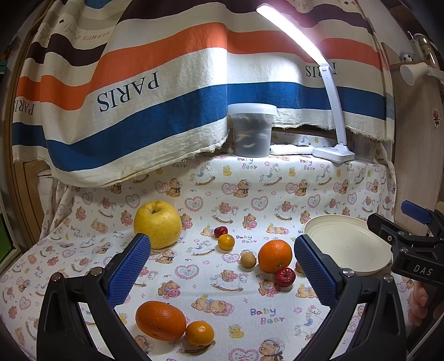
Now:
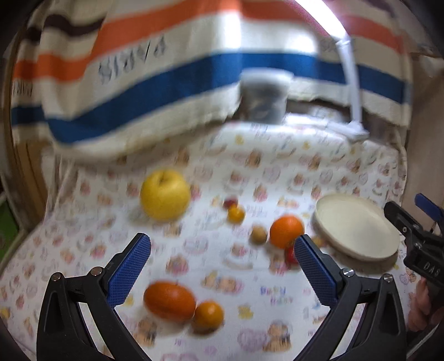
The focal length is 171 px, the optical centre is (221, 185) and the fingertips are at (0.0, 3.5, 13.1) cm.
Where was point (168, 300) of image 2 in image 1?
[159, 319]
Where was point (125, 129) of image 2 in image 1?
[120, 158]
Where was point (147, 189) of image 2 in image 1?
[140, 216]
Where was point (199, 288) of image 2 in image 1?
[190, 311]
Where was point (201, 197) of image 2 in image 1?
[192, 227]
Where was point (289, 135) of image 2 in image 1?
[275, 164]
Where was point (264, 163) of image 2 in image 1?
[252, 192]
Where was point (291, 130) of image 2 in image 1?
[277, 159]
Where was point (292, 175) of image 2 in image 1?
[279, 202]
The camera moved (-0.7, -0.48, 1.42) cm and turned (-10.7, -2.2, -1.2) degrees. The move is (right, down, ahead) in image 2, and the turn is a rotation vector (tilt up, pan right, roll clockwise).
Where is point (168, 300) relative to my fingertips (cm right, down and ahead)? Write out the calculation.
Match in image 1: (159, 319)
Lens distortion: too large to triangulate
Depth ≈ 11.6 cm
Right of the camera ≈ -4.5 cm
Down from the camera ≈ 9.8 cm
From the fingertips = (right, down, depth) − fingertips = (-4.5, 9.8, 11.6) − (0.0, 3.5, 13.1) = (-4.5, 6.3, -1.5) cm
Is that point where the fingertips would close? no
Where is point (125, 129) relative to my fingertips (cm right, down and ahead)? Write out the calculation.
Match in image 1: (120, 158)
Lens distortion: too large to triangulate
Depth ≈ 23.7 cm
Right of the camera ≈ -15.7 cm
Down from the camera ≈ -9.1 cm
From the fingertips = (right, down, depth) − fingertips = (-15.7, -9.1, 23.7) − (0.0, 3.5, 13.1) = (-15.7, -12.6, 10.6) cm
Is that point where the fingertips would close? no
